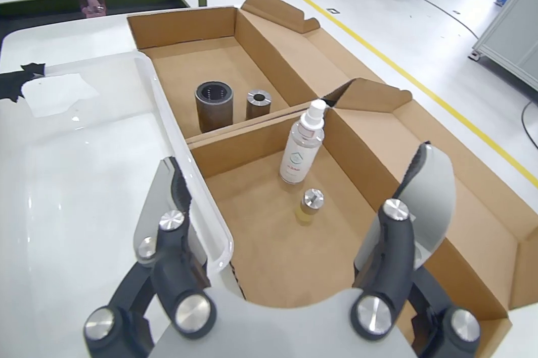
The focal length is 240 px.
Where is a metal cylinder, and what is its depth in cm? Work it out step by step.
Position in the image: (220, 118)
Endpoints: (196, 108), (232, 103)
Size in pixels = √((232 - 196)² + (108 - 103)²) = 36 px
Physical size ≈ 4.9 cm
Distance = focal length × physical size / size in pixels = 240 × 4.9 / 36 = 32.7 cm
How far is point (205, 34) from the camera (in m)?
0.52
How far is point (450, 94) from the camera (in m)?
1.90
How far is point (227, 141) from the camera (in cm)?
30.4
